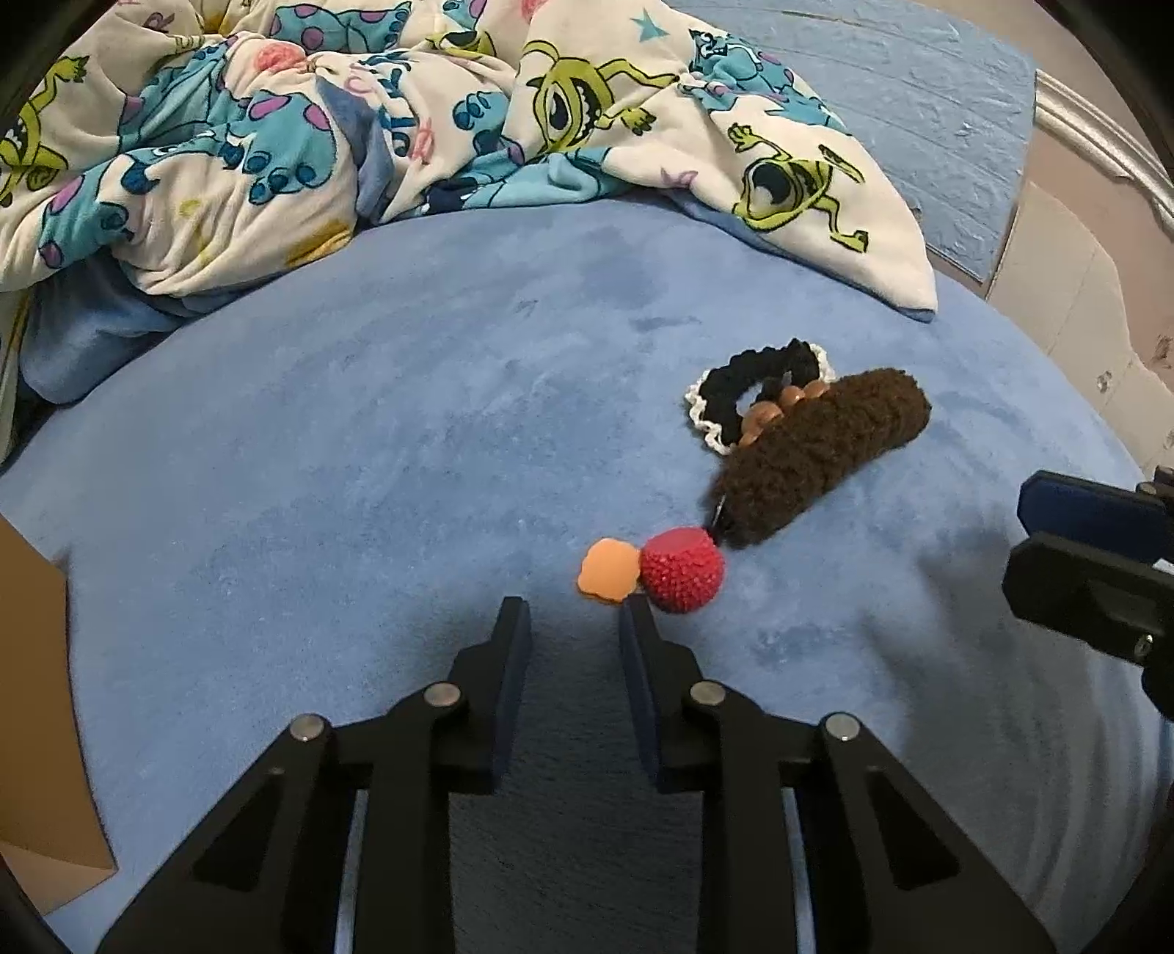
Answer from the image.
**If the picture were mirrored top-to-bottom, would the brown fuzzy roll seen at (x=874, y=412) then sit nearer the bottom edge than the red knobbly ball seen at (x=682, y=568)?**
yes

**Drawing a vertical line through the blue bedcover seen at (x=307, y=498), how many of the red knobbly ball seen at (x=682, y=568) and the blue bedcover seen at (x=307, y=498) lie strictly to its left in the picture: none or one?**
none

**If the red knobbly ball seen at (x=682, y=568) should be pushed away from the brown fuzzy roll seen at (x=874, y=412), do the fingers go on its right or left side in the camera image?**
right

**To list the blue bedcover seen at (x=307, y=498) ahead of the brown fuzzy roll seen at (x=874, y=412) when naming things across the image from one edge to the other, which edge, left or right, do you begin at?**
left

